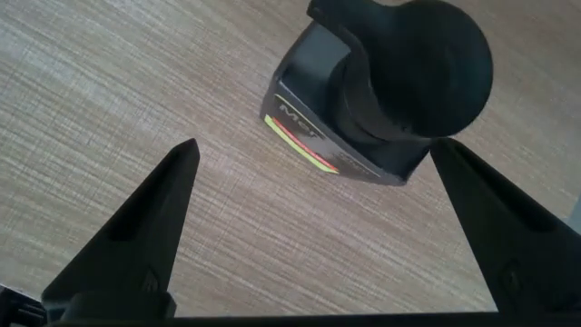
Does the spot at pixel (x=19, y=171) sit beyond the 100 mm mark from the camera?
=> yep
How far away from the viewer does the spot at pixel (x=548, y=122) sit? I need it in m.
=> 0.245
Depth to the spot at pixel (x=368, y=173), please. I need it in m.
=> 0.116
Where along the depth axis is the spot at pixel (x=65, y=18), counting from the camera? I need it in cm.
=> 18.3
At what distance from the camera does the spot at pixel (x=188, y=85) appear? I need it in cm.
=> 19.5
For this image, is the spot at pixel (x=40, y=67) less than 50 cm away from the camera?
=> yep
